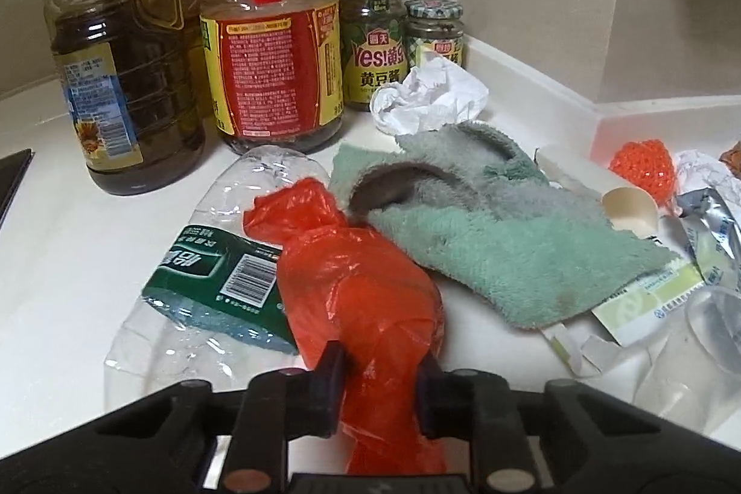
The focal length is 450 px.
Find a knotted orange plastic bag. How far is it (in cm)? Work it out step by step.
Location: (355, 283)
Endpoints: (300, 355), (440, 296)
Size in pixels = sqrt((440 - 300)**2 + (355 - 296)**2) = 152 px
Actual size ~ 5.6 cm
Depth = focal length * actual size / size in pixels = 450 * 5.6 / 152 = 16.6 cm
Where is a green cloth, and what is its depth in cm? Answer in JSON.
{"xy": [505, 253], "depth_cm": 19.5}
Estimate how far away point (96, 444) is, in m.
0.061
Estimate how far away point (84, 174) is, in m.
0.358
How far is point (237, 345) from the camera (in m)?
0.214
